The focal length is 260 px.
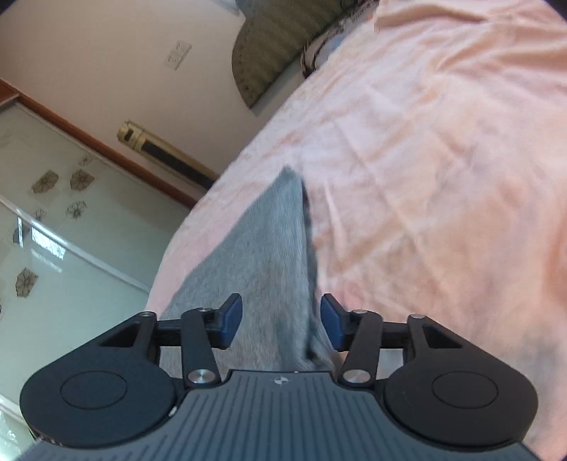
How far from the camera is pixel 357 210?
200mm

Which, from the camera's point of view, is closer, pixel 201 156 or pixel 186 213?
pixel 201 156

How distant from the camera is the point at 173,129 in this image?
133.6 cm

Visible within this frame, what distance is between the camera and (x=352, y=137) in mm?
261

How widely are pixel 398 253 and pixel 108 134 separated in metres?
1.752

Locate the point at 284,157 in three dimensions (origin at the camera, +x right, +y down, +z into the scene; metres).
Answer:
(0.005, -0.127, 0.408)

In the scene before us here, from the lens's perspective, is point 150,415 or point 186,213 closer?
point 150,415

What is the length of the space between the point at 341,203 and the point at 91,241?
1.238m

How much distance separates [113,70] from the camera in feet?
3.470

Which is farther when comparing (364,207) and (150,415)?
(364,207)

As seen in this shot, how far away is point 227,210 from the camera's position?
518mm

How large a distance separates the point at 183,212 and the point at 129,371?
5.562 ft

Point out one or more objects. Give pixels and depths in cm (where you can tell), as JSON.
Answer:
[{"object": "pink sheet", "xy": [425, 177], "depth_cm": 15.6}, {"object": "glass wardrobe door", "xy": [53, 248]}]

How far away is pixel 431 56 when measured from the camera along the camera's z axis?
0.664ft

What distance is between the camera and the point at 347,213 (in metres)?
0.209

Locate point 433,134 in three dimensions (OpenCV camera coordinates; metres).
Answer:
(0.115, -0.077, 0.164)

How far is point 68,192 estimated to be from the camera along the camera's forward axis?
3.432ft

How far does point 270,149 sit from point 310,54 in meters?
0.748
